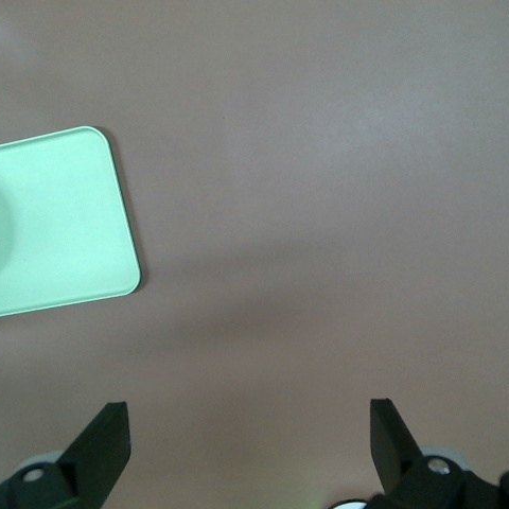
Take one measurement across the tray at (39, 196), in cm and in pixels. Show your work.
Actual size: about 26.7 cm
Edge pixels: (11, 143), (40, 308)
Size in the image = sqrt((40 - 11)^2 + (308 - 143)^2) = 168 px
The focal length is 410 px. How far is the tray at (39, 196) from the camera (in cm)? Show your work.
Depth = focal length * actual size / size in the image = 410 * 26.7 / 168 = 65.2 cm
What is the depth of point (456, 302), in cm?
62.1
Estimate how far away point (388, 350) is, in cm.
64.4
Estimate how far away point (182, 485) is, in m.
0.723
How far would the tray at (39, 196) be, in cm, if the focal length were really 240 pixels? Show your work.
Depth = focal length * actual size / size in the image = 240 * 26.7 / 168 = 38.1 cm
